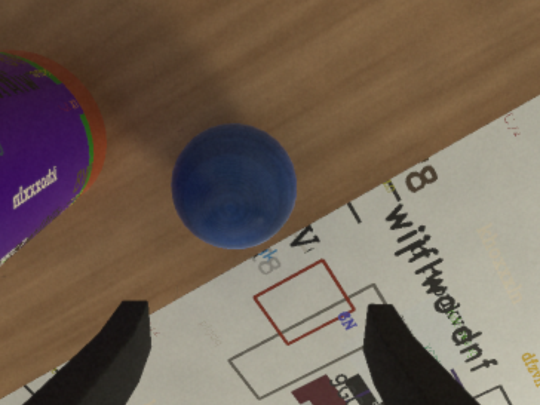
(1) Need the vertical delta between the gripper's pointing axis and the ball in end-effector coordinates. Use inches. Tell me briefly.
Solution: About 1.9 in up.
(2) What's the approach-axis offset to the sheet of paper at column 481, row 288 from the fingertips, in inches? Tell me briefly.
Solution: Roughly 1.7 in ahead of the tips.
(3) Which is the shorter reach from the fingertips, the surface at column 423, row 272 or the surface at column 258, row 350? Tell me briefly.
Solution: Closest is the surface at column 258, row 350.
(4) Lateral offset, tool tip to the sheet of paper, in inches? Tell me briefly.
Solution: That's 3.7 in right.
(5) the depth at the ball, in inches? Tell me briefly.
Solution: Looks like 5.9 in.
